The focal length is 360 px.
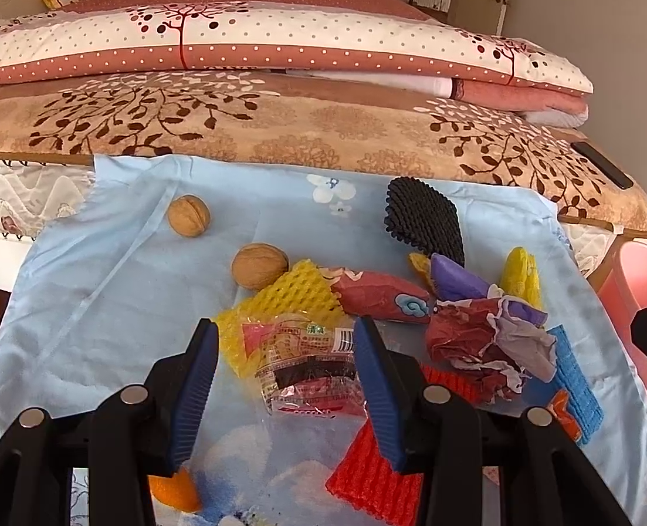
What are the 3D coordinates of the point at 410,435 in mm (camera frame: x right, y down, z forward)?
(20, 38, 72)

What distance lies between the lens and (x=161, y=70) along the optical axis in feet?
1.780

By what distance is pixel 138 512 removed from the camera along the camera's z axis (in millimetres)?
44

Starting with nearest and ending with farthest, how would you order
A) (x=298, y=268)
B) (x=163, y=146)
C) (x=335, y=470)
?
(x=335, y=470) < (x=298, y=268) < (x=163, y=146)

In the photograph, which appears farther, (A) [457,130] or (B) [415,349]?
(A) [457,130]

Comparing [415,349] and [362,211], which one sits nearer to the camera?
[415,349]

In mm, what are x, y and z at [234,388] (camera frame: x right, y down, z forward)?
(-50, 74, 198)

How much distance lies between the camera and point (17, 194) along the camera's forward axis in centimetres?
42.3

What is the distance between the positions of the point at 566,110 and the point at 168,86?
0.811m

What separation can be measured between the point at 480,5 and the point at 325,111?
2.766 meters

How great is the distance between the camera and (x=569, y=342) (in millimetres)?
258

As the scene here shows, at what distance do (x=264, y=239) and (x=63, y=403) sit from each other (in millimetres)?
200

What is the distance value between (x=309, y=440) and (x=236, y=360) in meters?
0.061

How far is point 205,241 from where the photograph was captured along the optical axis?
28.0 centimetres

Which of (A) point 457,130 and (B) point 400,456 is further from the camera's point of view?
(A) point 457,130

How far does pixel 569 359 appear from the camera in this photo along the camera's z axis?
0.700ft

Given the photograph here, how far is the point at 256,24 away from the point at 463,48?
36.9 cm

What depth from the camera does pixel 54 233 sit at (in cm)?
22.4

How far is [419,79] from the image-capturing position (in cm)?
58.9

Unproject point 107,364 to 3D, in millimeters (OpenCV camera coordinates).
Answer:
(-130, 66, 187)

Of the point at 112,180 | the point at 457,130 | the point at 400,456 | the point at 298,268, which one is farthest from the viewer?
the point at 457,130

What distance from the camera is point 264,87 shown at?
521mm

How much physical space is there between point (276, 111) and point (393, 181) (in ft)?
0.766
